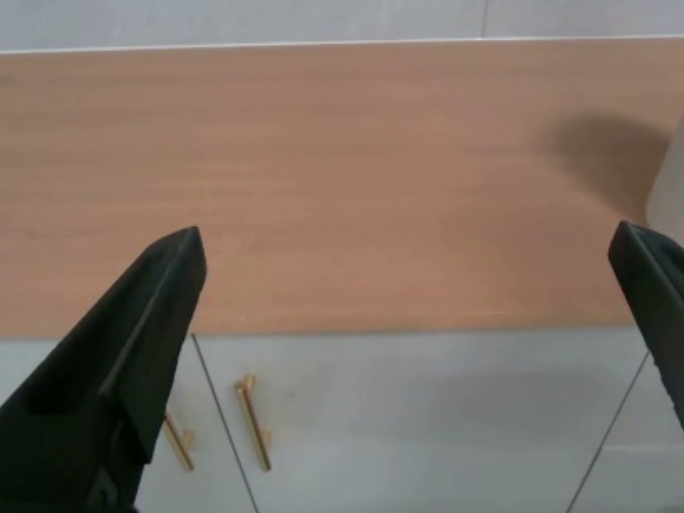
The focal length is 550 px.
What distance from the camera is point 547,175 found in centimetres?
56.4

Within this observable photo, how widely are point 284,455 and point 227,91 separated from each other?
477 mm

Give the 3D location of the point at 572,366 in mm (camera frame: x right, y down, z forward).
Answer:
(200, 95, 459)

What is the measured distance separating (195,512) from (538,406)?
1.551 feet

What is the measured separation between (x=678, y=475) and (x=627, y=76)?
540 mm

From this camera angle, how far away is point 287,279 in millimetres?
464

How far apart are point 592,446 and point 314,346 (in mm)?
367

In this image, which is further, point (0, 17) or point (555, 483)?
point (0, 17)

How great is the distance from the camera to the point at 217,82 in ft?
2.514

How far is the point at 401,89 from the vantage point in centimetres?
72.5

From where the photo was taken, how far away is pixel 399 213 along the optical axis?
524mm

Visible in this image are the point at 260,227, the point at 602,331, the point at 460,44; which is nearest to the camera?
the point at 602,331

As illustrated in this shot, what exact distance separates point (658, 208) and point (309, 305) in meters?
0.310

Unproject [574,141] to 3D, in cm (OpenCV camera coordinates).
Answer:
(26.7, -13.3, 61.1)

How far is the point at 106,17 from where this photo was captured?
848mm

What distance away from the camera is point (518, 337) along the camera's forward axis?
425 mm

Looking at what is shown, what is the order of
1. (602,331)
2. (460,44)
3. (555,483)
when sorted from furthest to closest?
1. (460,44)
2. (555,483)
3. (602,331)

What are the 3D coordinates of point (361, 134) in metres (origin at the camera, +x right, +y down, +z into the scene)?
(0.023, -0.144, 0.641)

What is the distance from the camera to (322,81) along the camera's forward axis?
757 mm

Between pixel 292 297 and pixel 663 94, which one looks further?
pixel 663 94

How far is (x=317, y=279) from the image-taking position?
462 millimetres

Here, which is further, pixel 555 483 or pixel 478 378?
pixel 555 483

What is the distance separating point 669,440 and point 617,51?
0.570 metres
